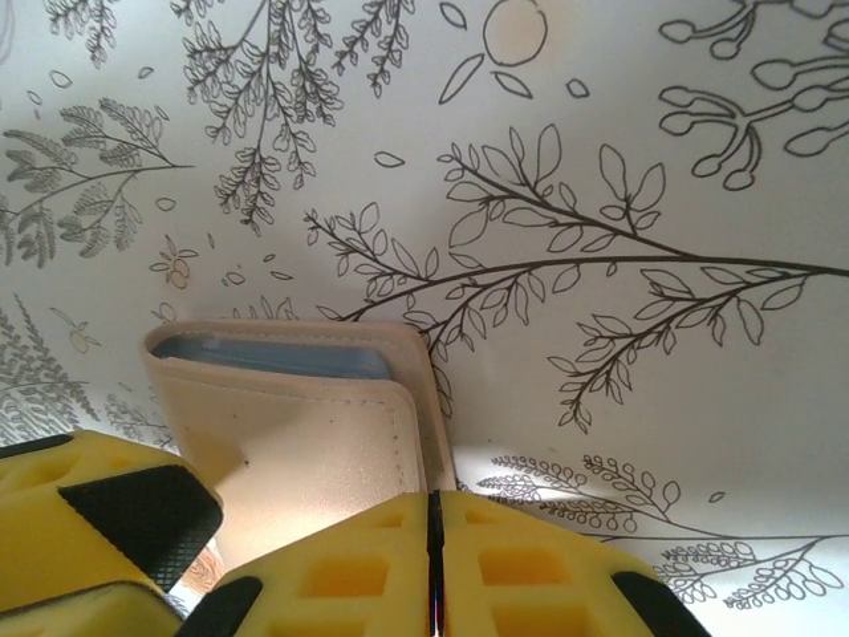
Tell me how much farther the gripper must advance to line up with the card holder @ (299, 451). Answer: Roughly 16 mm
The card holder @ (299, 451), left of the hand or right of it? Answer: Left
